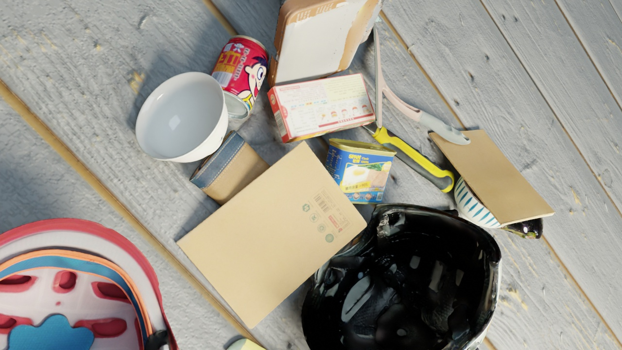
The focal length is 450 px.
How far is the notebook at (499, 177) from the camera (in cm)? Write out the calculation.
Endpoints: (428, 133), (554, 213)
Physical size ≈ 26.4 cm
Size in the image = √((554 − 428)² + (213 − 133)²) = 149 px
Depth = focal length × physical size ÷ size in the image = 450 × 26.4 ÷ 149 = 79.7 cm
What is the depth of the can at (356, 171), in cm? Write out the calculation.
Endpoints: (325, 167), (391, 167)
Physical size ≈ 9.7 cm
Size in the image = 391 − 325 = 66 px
Depth = focal length × physical size ÷ size in the image = 450 × 9.7 ÷ 66 = 66.1 cm
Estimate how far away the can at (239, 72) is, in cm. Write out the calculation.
Endpoints: (260, 42), (229, 117)
Physical size ≈ 10.8 cm
Size in the image = √((260 − 229)² + (117 − 42)²) = 81 px
Depth = focal length × physical size ÷ size in the image = 450 × 10.8 ÷ 81 = 60.0 cm
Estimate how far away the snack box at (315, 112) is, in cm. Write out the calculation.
Endpoints: (274, 117), (368, 95)
Physical size ≈ 14.1 cm
Size in the image = √((368 − 274)² + (117 − 95)²) = 97 px
Depth = focal length × physical size ÷ size in the image = 450 × 14.1 ÷ 97 = 65.4 cm
